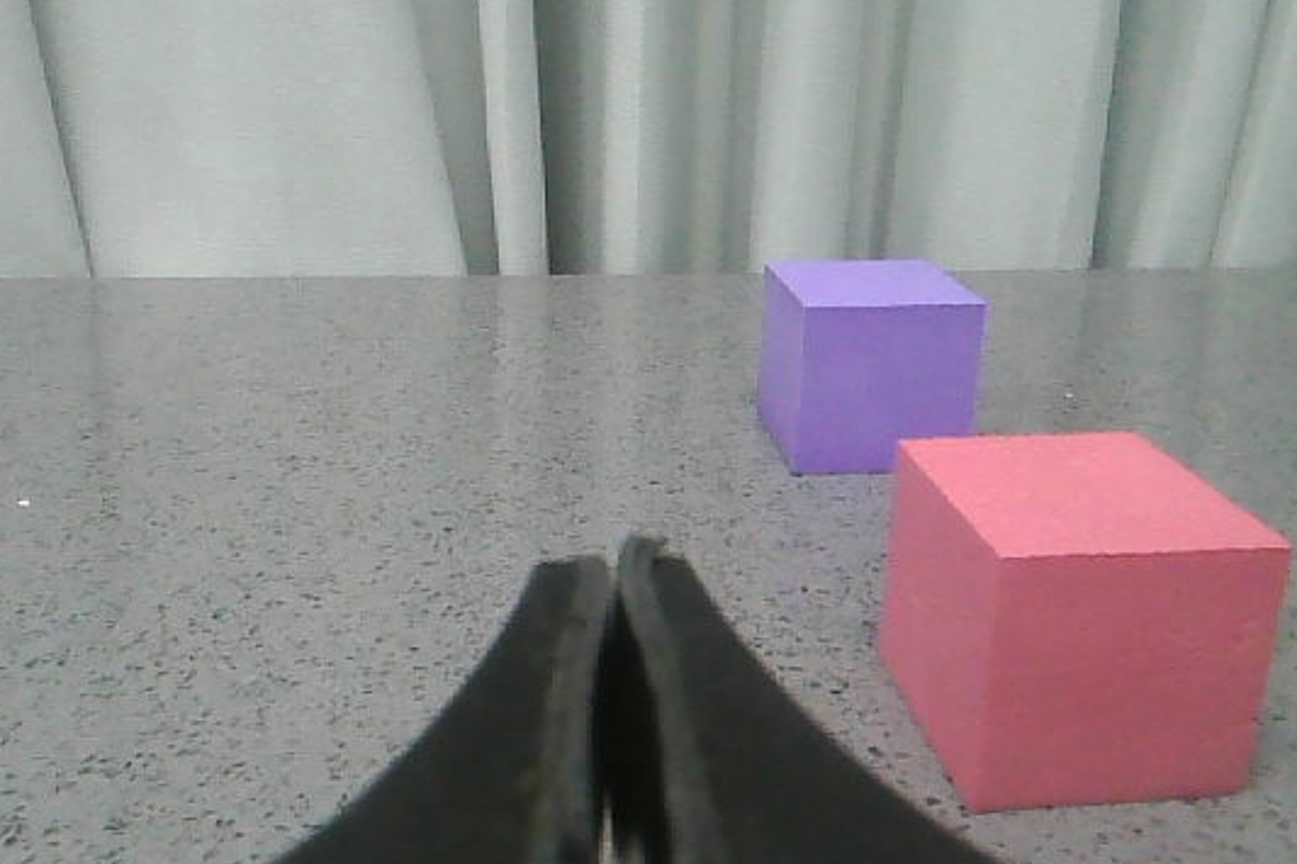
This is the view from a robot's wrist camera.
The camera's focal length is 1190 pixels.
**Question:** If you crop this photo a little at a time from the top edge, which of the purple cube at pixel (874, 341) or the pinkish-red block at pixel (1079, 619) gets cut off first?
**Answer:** the purple cube

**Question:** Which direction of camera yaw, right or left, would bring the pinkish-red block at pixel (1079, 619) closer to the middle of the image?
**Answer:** right

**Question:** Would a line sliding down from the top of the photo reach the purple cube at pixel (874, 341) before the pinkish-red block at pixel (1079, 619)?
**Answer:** yes

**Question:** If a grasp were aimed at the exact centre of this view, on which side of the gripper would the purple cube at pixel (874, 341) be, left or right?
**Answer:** right

